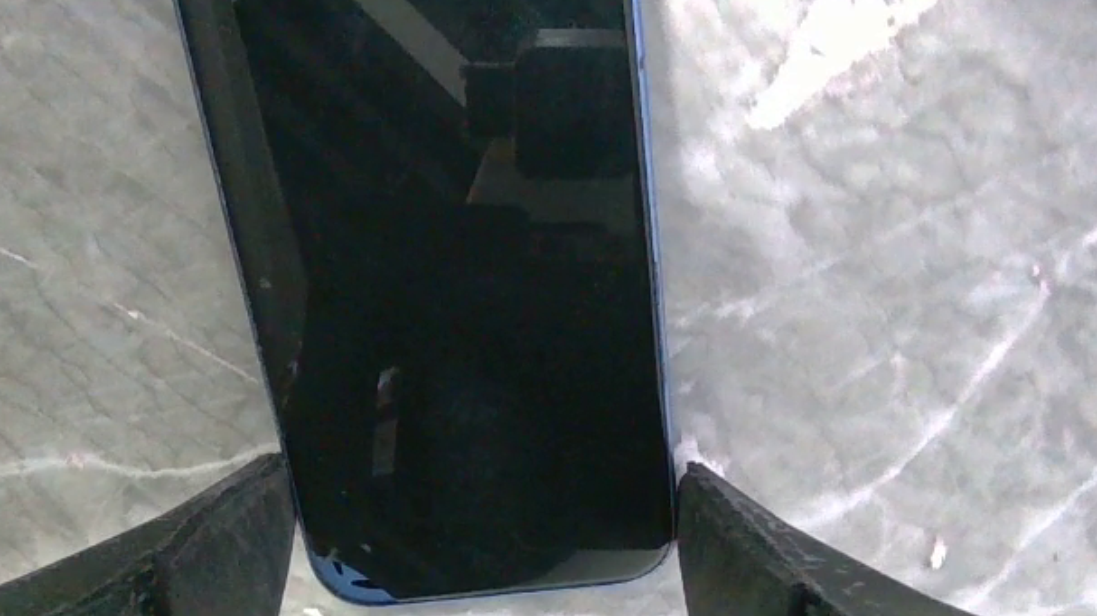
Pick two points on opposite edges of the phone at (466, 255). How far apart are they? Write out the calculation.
Actual size ≈ 6.7 cm
Endpoints: (243, 277), (654, 238)
Size in the image = √((654 - 243)² + (277 - 238)²) = 413 px
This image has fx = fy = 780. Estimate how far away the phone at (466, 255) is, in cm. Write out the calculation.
Distance = focal length · actual size / size in the image = 780 · 6.7 / 413 = 12.7 cm
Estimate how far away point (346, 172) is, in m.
0.122
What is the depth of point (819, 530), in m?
0.155
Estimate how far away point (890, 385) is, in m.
0.146
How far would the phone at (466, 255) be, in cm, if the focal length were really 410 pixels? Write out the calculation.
Distance = focal length · actual size / size in the image = 410 · 6.7 / 413 = 6.7 cm
